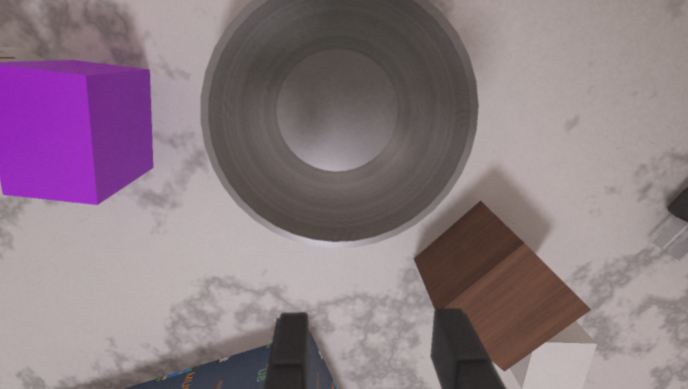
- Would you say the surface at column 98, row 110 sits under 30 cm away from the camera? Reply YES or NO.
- YES
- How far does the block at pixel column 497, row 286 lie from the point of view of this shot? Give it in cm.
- 16.0 cm
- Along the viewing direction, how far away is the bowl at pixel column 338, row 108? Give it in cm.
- 17.3 cm
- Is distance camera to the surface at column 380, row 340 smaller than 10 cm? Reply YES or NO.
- NO
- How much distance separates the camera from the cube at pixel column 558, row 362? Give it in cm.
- 19.5 cm
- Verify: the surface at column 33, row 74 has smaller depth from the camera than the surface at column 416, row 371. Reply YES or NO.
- YES
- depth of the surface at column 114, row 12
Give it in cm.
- 15.8 cm
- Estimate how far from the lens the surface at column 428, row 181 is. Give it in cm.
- 16.4 cm
